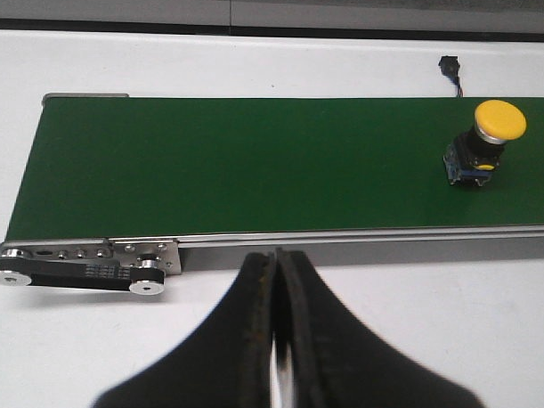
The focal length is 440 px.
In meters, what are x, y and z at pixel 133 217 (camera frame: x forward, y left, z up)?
(0.348, 0.109, -0.011)

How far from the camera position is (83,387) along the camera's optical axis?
34.7 centimetres

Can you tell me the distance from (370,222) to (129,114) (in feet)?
0.785

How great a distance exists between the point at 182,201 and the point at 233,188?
4.3 cm

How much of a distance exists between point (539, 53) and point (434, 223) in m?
0.409

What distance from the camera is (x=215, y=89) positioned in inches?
20.65

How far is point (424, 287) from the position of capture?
411 millimetres

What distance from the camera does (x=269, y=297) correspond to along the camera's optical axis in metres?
0.094

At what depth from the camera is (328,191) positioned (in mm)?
373

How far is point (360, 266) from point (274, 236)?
110 millimetres

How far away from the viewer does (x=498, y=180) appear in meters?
0.391

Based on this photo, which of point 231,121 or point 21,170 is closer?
point 231,121

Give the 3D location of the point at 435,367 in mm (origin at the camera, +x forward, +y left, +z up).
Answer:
(377, -137, -137)

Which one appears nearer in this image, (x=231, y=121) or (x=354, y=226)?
(x=354, y=226)

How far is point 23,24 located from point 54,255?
14.93 inches

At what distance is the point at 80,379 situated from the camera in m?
0.350

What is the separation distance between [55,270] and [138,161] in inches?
4.24

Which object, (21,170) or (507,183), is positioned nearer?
(507,183)

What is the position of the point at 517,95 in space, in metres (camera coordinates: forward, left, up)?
(0.558, -0.316, 0.139)

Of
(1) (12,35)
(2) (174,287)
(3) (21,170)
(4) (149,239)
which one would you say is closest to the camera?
(4) (149,239)

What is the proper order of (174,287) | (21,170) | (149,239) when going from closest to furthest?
(149,239) < (174,287) < (21,170)

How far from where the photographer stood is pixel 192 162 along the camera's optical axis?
38.0cm

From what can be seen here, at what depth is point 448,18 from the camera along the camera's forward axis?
577 millimetres
